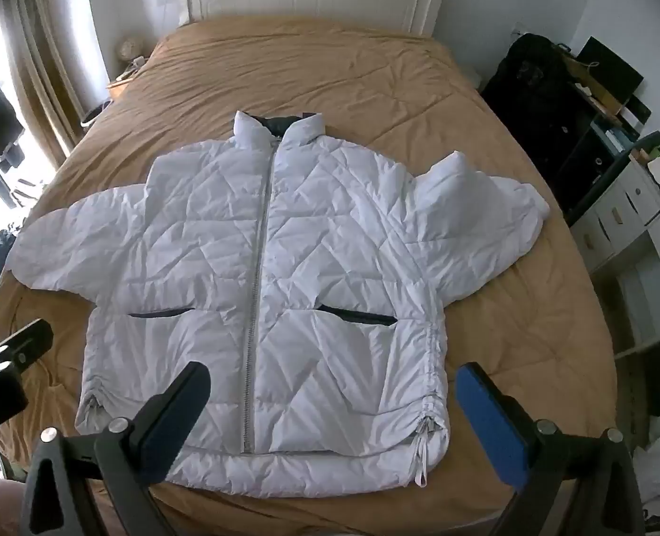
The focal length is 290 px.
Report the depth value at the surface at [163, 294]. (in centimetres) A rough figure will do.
44 cm
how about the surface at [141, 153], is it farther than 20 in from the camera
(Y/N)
Y
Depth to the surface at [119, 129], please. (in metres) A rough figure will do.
0.71 m
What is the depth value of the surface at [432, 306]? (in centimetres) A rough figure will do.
46 cm
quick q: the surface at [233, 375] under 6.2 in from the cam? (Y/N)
N
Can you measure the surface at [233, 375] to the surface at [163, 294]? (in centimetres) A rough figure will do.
19 cm
